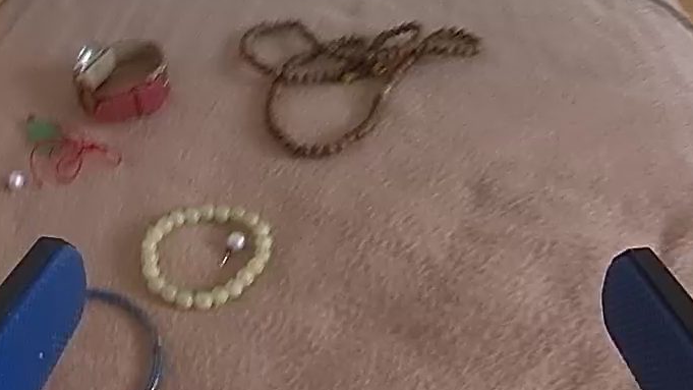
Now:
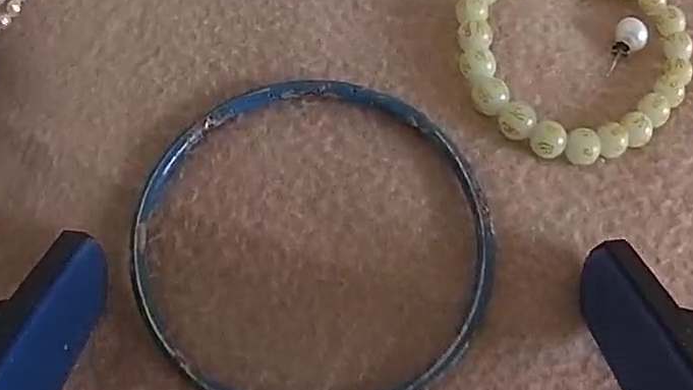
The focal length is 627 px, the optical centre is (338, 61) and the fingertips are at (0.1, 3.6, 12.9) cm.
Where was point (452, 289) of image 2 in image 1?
[145, 370]
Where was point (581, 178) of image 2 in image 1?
[205, 314]
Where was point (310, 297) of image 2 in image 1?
[86, 380]
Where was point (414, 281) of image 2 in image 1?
[129, 368]
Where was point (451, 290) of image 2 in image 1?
[145, 371]
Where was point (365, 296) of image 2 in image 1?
[108, 377]
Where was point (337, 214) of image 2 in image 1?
[94, 345]
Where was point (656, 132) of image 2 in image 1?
[246, 287]
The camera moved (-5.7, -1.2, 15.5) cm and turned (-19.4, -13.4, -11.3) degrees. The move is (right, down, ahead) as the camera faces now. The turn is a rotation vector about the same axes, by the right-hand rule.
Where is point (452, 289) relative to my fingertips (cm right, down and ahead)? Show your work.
Match in image 1: (145, 370)
Lens distortion: too large to triangulate
Estimated depth ≈ 11.0 cm
Right of the camera ≈ 2.1 cm
Down from the camera ≈ 4.2 cm
From the fingertips = (right, down, depth) - fingertips = (2.1, 4.2, 11.0) - (0.1, 3.6, 12.9) = (2.0, 0.6, -1.9) cm
Between the fingers? maybe
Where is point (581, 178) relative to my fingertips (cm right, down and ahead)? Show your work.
Match in image 1: (205, 314)
Lens distortion: too large to triangulate
Estimated depth ≈ 12.1 cm
Right of the camera ≈ 5.0 cm
Down from the camera ≈ 2.4 cm
From the fingertips = (right, down, depth) - fingertips = (5.0, 2.4, 12.1) - (0.1, 3.6, 12.9) = (4.9, -1.2, -0.8) cm
Between the fingers? maybe
